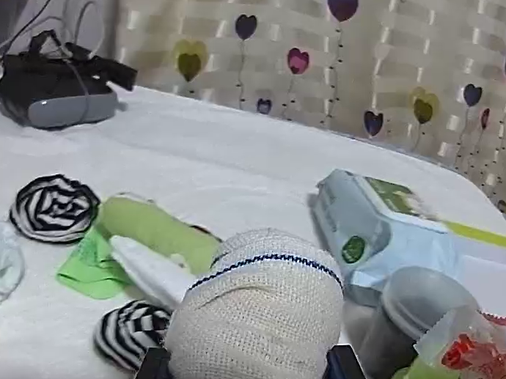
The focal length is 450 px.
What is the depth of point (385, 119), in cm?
82.8
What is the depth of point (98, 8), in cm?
75.5
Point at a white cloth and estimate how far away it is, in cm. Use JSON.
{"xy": [252, 332], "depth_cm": 10.8}
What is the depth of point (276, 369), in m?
0.103
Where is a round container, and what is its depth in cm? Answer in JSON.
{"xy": [419, 295], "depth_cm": 27.1}
